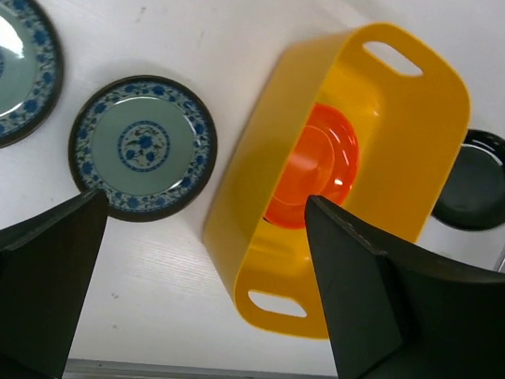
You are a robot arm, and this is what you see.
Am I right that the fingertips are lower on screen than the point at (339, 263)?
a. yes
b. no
b
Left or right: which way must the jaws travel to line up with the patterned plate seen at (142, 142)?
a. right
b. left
b
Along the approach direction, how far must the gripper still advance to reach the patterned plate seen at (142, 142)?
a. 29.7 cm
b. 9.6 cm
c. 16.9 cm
c
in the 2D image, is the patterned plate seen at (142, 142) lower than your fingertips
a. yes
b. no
b
